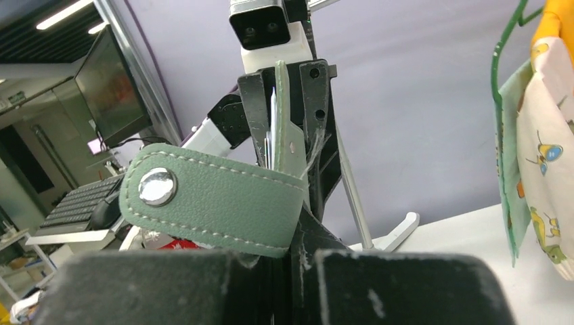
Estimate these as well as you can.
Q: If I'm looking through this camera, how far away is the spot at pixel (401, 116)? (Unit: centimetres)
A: 68.5 cm or so.
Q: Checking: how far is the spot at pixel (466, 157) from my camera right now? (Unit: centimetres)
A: I'd say 69.6 cm.
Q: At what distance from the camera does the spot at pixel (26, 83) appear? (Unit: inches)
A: Maybe 172.1 in.
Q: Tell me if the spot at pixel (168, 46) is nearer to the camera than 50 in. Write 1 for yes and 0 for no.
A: 1
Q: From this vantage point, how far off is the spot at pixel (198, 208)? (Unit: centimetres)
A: Roughly 7.8 cm from the viewpoint.
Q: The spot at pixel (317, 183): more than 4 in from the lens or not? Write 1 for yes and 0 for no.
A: 1
